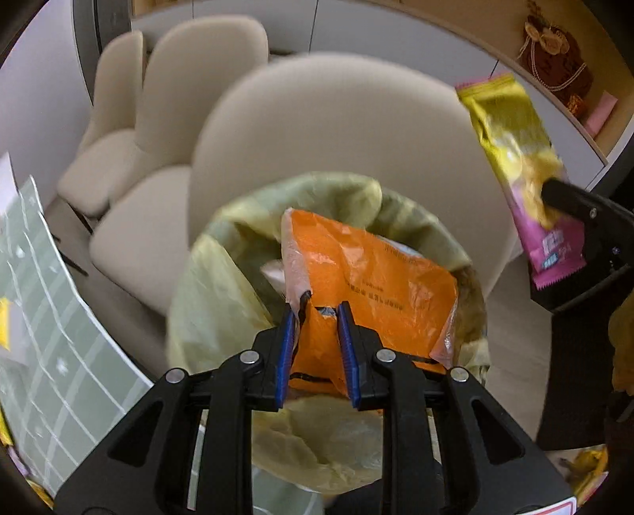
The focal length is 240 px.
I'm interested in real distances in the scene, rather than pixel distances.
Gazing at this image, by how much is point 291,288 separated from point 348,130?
0.132m

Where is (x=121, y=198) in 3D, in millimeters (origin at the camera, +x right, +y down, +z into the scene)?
(-616, -174, 580)

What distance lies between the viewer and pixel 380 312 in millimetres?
142

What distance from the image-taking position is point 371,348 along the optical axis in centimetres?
8.5

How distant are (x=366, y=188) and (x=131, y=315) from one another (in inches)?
38.70

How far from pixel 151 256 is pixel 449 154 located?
0.629 metres

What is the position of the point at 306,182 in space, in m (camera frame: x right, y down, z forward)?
(-0.006, -0.056, 0.188)

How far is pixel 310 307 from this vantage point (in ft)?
0.376

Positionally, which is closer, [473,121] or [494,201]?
[473,121]

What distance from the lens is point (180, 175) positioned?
25.42 inches

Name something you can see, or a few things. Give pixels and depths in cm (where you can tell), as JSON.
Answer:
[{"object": "chip bag", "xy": [523, 170]}, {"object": "pale green bag", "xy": [222, 277], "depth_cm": 15.2}, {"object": "green checked table", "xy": [48, 317]}, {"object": "beige chair", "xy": [337, 131], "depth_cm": 17.5}, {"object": "orange plastic bag", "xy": [377, 285], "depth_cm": 15.2}]

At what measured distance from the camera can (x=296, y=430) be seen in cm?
10.6

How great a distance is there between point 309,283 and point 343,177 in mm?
108

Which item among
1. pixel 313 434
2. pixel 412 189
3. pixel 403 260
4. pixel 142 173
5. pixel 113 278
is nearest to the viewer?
pixel 313 434

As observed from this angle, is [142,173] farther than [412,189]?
Yes

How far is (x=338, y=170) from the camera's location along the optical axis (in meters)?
0.192

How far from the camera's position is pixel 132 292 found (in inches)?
18.70

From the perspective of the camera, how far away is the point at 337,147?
182 mm
